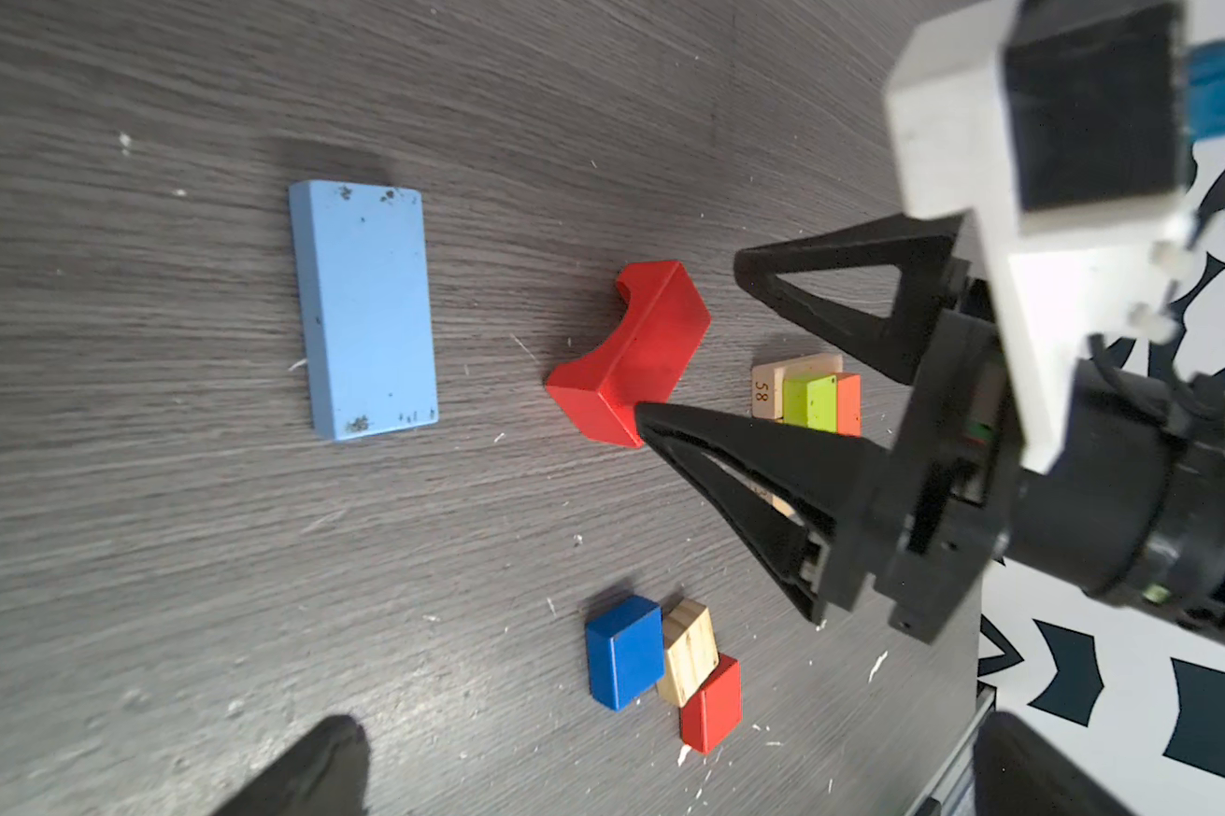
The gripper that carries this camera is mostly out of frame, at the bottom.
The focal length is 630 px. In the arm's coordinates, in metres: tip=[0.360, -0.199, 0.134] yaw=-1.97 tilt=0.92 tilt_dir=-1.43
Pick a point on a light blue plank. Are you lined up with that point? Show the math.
Light blue plank: pixel (356, 227)
Where the gripper would land if lowered straight down: (334, 580)
Gap right in the picture ≈ 0.001 m
Gap up in the picture ≈ 0.088 m
Picture right, in the arm's axes = (cos(yaw), sin(yaw)) = (cos(-1.97), sin(-1.97)) = (-0.389, -0.921)
Picture up, in the arm's axes = (-sin(yaw), cos(yaw)) = (0.921, -0.389)
Move = gap right × picture right + gap up × picture up = 0.001 × (-0.389, -0.921) + 0.088 × (0.921, -0.389) = (0.081, -0.035) m
Goal = tip + move = (0.360, -0.199) + (0.081, -0.035) = (0.441, -0.234) m
Length of the move = √(0.081² + (-0.035)²) = 0.088 m
Lined up (within 0.02 m)? 0.088 ≥ 0.02, so no
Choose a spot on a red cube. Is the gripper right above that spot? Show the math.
Red cube: pixel (711, 713)
Where the gripper would land if lowered straight down: (334, 580)
Gap right in the picture ≈ 0.159 m
Gap up in the picture ≈ -0.096 m
Picture right, in the arm's axes = (cos(yaw), sin(yaw)) = (cos(-1.97), sin(-1.97)) = (-0.389, -0.921)
Picture up, in the arm's axes = (-sin(yaw), cos(yaw)) = (0.921, -0.389)
Move = gap right × picture right + gap up × picture up = 0.159 × (-0.389, -0.921) + (-0.096) × (0.921, -0.389) = (-0.150, -0.109) m
Goal = tip + move = (0.360, -0.199) + (-0.150, -0.109) = (0.210, -0.308) m
Length of the move = √((-0.150)² + (-0.109)²) = 0.185 m
Lined up (within 0.02 m)? 0.185 ≥ 0.02, so no
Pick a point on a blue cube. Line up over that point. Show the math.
Blue cube: pixel (624, 636)
Where the gripper would land if lowered straight down: (334, 580)
Gap right in the picture ≈ 0.099 m
Gap up in the picture ≈ -0.042 m
Picture right, in the arm's axes = (cos(yaw), sin(yaw)) = (cos(-1.97), sin(-1.97)) = (-0.389, -0.921)
Picture up, in the arm's axes = (-sin(yaw), cos(yaw)) = (0.921, -0.389)
Move = gap right × picture right + gap up × picture up = 0.099 × (-0.389, -0.921) + (-0.042) × (0.921, -0.389) = (-0.077, -0.075) m
Goal = tip + move = (0.360, -0.199) + (-0.077, -0.075) = (0.283, -0.274) m
Length of the move = √((-0.077)² + (-0.075)²) = 0.107 m
Already lined up (within 0.02 m)? 0.107 ≥ 0.02, so no
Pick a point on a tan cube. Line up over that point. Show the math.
Tan cube: pixel (692, 655)
Where the gripper would land if lowered straight down: (334, 580)
Gap right in the picture ≈ 0.143 m
Gap up in the picture ≈ -0.064 m
Picture right, in the arm's axes = (cos(yaw), sin(yaw)) = (cos(-1.97), sin(-1.97)) = (-0.389, -0.921)
Picture up, in the arm's axes = (-sin(yaw), cos(yaw)) = (0.921, -0.389)
Move = gap right × picture right + gap up × picture up = 0.143 × (-0.389, -0.921) + (-0.064) × (0.921, -0.389) = (-0.115, -0.107) m
Goal = tip + move = (0.360, -0.199) + (-0.115, -0.107) = (0.245, -0.306) m
Length of the move = √((-0.115)² + (-0.107)²) = 0.157 m
Already lined up (within 0.02 m)? 0.157 ≥ 0.02, so no
